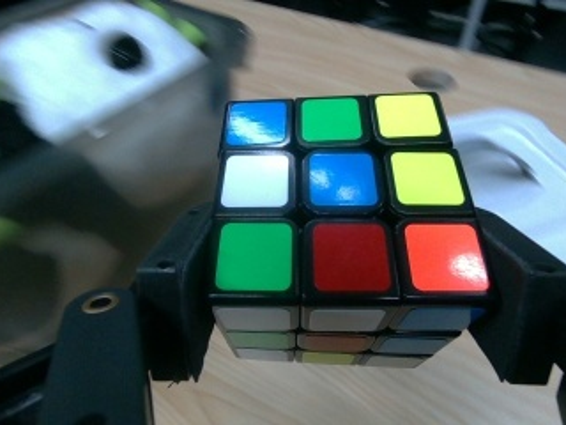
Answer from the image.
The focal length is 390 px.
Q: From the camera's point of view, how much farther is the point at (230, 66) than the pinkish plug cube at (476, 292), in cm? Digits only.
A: Not in view.
